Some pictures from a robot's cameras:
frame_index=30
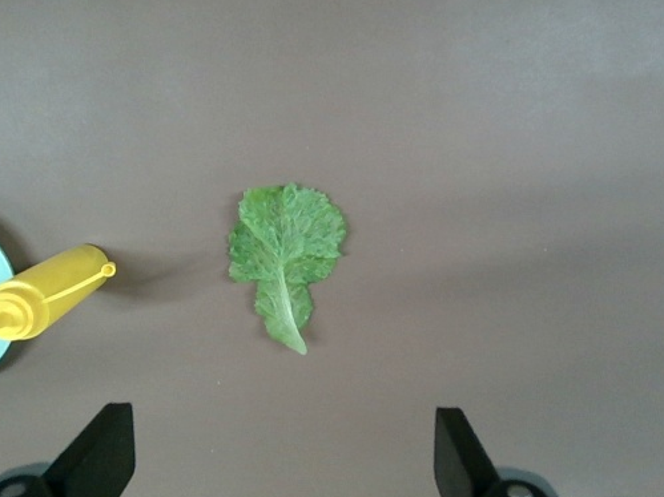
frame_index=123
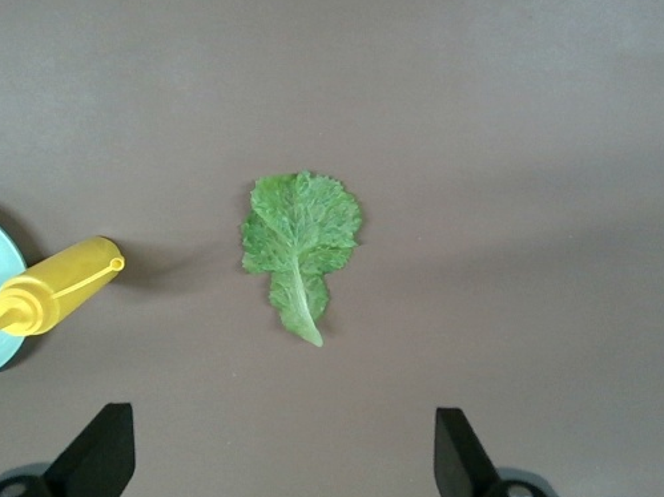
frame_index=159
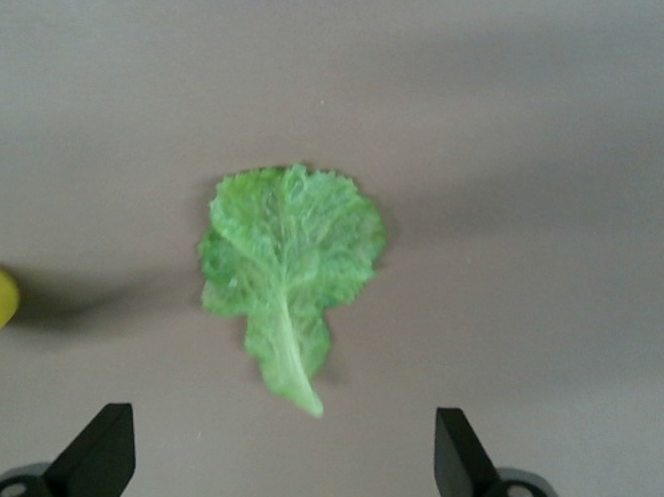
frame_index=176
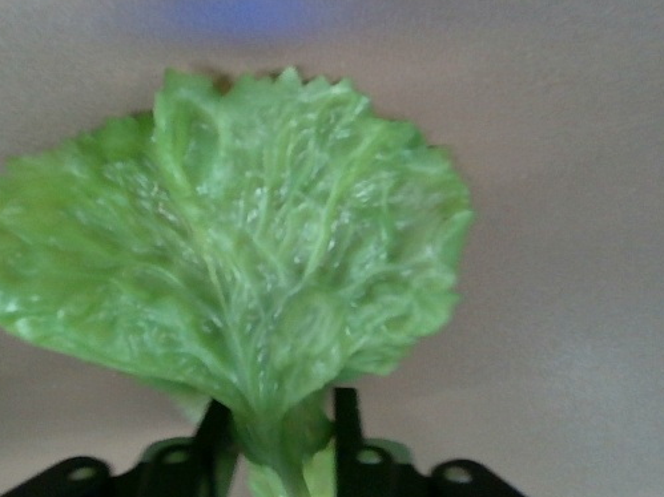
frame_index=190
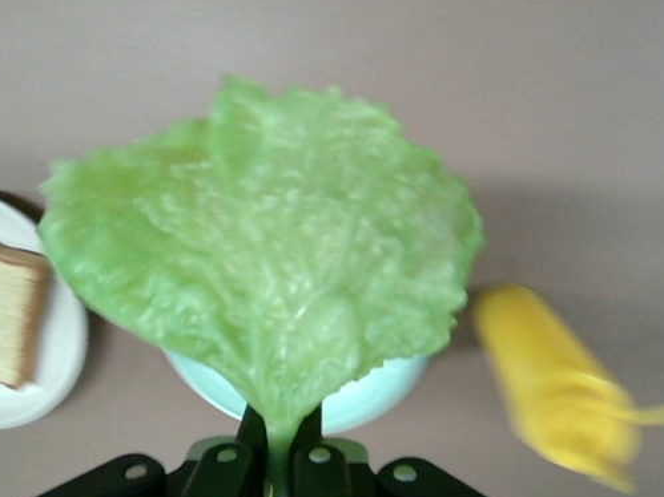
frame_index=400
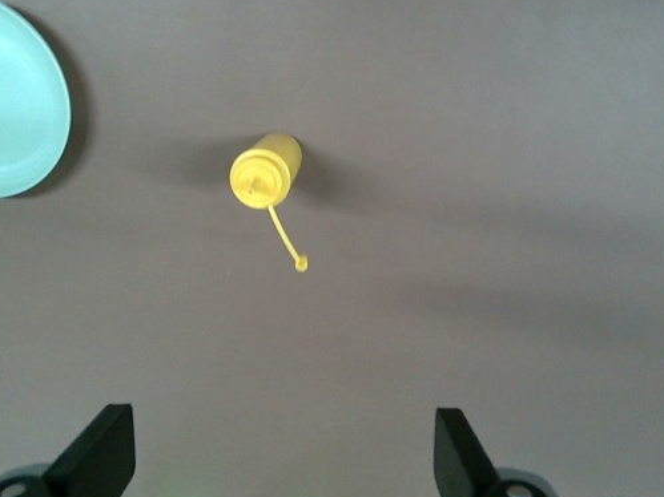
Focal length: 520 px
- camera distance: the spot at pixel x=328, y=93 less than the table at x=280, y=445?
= yes
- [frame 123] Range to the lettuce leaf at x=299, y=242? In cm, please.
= 50.0
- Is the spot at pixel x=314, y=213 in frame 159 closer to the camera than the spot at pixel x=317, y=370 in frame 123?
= yes
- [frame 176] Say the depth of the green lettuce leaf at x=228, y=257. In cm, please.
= 11.7
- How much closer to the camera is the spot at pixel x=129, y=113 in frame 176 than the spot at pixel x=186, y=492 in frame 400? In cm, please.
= 56.8
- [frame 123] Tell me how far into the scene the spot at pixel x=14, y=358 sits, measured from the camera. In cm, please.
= 53.7
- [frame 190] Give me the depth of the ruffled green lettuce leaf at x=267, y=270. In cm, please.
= 12.7
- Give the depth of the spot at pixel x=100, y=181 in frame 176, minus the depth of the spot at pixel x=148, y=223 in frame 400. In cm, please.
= -44.5
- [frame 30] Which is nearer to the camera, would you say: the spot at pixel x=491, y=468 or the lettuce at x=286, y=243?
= spot at pixel x=491, y=468
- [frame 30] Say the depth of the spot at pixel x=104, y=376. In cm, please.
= 54.8
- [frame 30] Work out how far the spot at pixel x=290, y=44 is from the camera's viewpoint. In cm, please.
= 48.9
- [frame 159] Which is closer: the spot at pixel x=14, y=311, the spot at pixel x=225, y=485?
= spot at pixel x=14, y=311
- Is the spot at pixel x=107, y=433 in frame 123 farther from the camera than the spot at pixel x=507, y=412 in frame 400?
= no
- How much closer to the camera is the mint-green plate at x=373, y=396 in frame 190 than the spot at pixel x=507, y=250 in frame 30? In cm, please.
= 17.2
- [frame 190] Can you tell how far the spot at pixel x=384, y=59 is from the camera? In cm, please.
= 34.2
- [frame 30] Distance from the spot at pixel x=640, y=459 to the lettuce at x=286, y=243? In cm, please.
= 49.8
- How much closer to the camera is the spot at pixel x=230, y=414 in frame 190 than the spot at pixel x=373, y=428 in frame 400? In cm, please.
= 24.6
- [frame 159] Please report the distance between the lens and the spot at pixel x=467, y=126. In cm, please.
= 31.3
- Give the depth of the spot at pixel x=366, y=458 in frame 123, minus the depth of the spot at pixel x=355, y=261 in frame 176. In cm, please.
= 46.2
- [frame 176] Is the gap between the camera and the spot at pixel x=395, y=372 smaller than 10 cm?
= no
